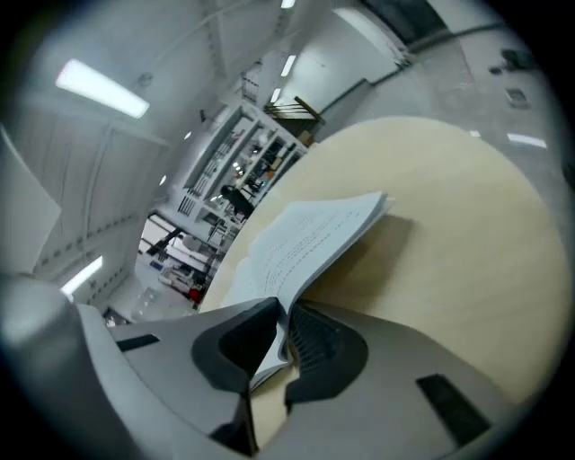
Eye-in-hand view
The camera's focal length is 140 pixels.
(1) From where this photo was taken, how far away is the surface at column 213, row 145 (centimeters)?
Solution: Its depth is about 200.4cm.
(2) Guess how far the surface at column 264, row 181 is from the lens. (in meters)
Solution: I'd estimate 2.426m.
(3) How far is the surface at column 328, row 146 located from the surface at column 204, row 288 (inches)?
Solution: About 197.4in.
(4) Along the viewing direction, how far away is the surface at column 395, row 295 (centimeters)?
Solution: Close to 7.2cm.
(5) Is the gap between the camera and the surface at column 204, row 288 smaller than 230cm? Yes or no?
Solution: No
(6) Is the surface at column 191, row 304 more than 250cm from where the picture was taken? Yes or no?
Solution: Yes
